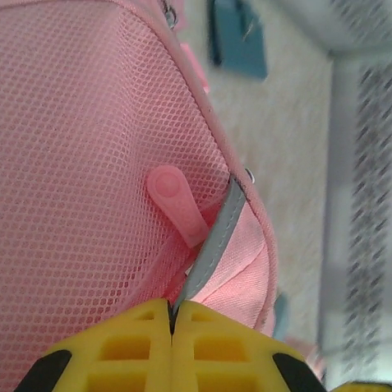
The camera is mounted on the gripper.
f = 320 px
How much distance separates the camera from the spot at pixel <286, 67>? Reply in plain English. 50.7 centimetres, roughly.
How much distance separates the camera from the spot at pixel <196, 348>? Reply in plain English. 7.0 centimetres, roughly.
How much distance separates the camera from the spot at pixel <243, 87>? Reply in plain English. 40.5 centimetres, roughly.
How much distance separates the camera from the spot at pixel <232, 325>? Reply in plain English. 7.6 centimetres, roughly.
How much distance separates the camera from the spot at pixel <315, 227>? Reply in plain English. 66.3 centimetres, roughly.
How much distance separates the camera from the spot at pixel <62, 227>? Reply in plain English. 11.5 centimetres, roughly.
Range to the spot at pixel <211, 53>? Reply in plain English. 34.4 centimetres, roughly.
